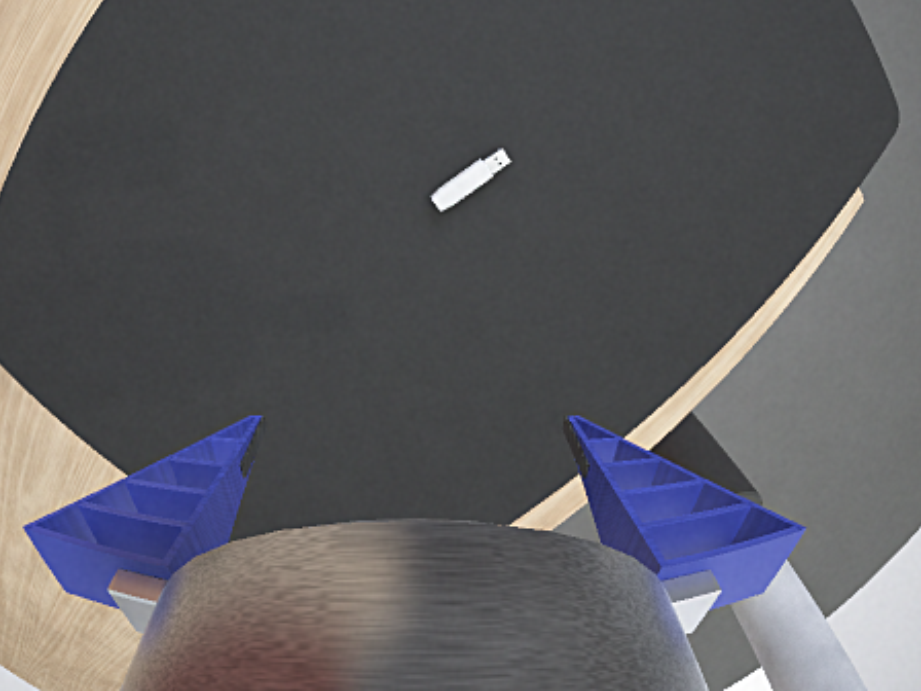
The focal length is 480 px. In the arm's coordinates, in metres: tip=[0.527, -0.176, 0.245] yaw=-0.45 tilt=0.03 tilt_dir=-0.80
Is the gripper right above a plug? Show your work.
Plug: at (469, 179)
Spot straight below the gripper: (406, 257)
Gap right in the picture ≈ 0.031 m
Gap up in the picture ≈ 0.045 m
Picture right, in the arm's axes = (cos(yaw), sin(yaw)) = (cos(-0.45), sin(-0.45)) = (0.900, -0.435)
Picture up, in the arm's axes = (-sin(yaw), cos(yaw)) = (0.435, 0.900)
Move = gap right * picture right + gap up * picture up = 0.031 * (0.900, -0.435) + 0.045 * (0.435, 0.900) = (0.047, 0.027) m
Target = tip + move = (0.527, -0.176) + (0.047, 0.027) = (0.574, -0.149) m
Distance to move = sqrt(0.047^2 + 0.027^2) = 0.054 m
Lined up (within 0.02 m)? 0.054 >= 0.02, so no
